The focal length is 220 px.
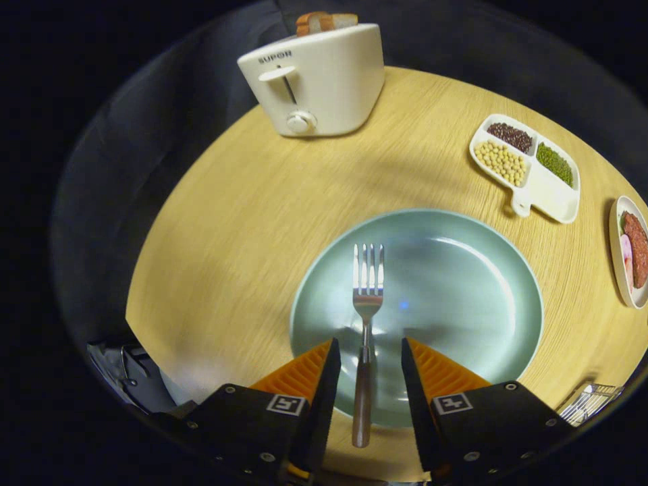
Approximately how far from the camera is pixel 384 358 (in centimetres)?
14.9

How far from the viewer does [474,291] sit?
5.81 inches

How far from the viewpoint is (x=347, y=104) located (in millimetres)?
194

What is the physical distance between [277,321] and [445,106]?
401mm

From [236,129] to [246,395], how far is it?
422 mm

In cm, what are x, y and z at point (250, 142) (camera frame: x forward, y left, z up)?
(29.7, 12.2, 17.6)

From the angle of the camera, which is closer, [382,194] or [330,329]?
[330,329]

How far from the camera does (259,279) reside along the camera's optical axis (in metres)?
0.212

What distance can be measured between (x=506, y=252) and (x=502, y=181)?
9.7 cm

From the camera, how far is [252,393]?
0.070m

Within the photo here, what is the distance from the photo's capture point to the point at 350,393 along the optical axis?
14.2 cm

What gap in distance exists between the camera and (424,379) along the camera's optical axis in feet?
0.264

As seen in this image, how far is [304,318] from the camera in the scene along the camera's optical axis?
158 millimetres

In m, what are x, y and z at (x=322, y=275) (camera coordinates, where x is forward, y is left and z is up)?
(0.168, 0.001, -0.028)

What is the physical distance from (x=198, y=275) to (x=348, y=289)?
0.614 feet

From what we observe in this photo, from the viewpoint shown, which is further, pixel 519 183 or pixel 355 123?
pixel 355 123

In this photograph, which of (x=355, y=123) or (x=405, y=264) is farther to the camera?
(x=355, y=123)

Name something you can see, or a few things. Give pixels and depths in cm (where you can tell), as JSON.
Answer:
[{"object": "white toaster", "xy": [314, 81]}, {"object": "teal plate", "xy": [474, 283], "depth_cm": 15.0}, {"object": "fork", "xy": [364, 337], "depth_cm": 15.0}, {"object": "wire cutlery holder", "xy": [587, 401]}, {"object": "round wooden tabletop", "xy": [237, 223], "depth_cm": 24.3}]
